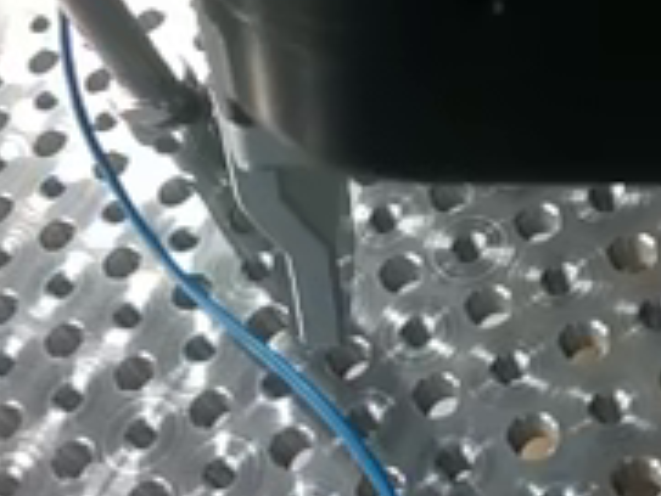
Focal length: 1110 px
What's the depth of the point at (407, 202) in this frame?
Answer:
22.4 centimeters
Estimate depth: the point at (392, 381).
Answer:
20.4 centimeters
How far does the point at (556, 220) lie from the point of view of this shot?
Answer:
21.0 centimeters
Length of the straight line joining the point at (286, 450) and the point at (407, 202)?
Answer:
5.5 centimeters
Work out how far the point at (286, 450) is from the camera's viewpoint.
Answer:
20.5 centimeters
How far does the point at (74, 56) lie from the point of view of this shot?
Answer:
28.4 centimeters
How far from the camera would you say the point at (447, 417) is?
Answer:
19.6 centimeters
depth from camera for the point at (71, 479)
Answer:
21.7 centimeters
